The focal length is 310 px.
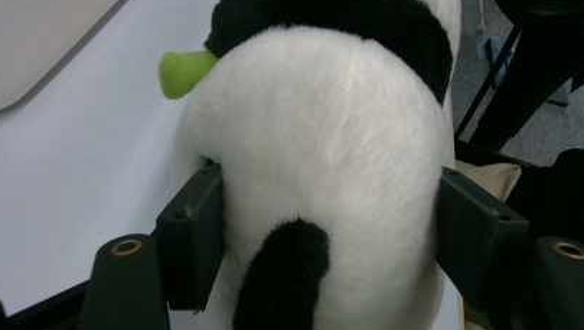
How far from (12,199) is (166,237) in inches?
7.66

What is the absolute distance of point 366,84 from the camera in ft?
0.261

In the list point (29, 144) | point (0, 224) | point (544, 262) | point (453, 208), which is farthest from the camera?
point (29, 144)

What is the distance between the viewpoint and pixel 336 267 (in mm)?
75

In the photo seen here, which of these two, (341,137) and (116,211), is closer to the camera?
(341,137)

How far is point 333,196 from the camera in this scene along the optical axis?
0.075 meters

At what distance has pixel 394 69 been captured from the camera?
0.270ft

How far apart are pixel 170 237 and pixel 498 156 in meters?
0.528

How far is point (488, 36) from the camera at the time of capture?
135.4 centimetres

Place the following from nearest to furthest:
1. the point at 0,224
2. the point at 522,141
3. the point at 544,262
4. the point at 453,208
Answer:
the point at 544,262 < the point at 453,208 < the point at 0,224 < the point at 522,141

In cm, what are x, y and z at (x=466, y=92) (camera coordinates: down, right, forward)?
(-27.8, 67.2, 118.7)

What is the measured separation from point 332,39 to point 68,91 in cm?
23.7

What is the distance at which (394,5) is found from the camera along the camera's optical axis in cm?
10.7

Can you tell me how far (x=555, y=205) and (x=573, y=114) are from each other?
3.943ft

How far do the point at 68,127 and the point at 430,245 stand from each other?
24.5 centimetres

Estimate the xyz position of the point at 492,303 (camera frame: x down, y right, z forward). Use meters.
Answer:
(0.033, 0.047, 0.073)

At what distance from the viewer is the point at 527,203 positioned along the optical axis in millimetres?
331

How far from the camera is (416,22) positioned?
109 millimetres

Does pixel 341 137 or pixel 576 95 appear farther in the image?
pixel 576 95

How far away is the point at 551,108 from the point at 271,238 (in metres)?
1.502

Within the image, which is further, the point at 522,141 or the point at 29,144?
the point at 522,141

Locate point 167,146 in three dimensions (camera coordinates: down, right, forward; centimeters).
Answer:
(-1.3, -8.8, 22.3)

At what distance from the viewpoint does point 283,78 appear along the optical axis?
0.083 m
